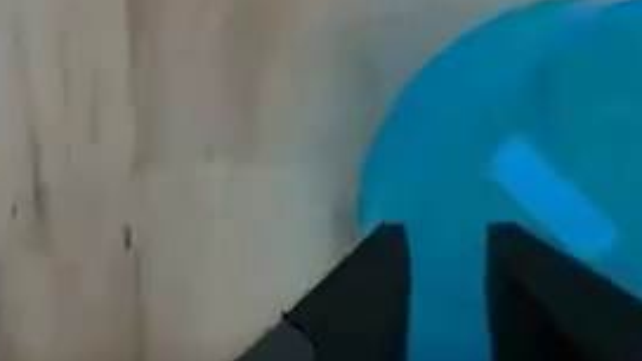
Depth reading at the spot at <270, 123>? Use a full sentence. Seen from the camera, the spot at <270, 123> lies at a depth of 17.5 cm.
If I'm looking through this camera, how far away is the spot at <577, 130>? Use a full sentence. The camera depth at the spot at <577, 130> is 17.2 cm.
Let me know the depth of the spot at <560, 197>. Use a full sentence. Along the camera's viewing axis, the spot at <560, 197> is 17.8 cm out.
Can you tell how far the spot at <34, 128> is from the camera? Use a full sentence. The spot at <34, 128> sits 16.5 cm from the camera.
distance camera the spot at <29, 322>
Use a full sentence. In this image, the depth of the spot at <29, 322> is roughly 18.3 cm.
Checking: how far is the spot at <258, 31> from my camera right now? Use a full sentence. The distance between the lens and the spot at <258, 31> is 16.6 cm.
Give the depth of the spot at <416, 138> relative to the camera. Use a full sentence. The spot at <416, 138> appears at a camera distance of 17.4 cm.
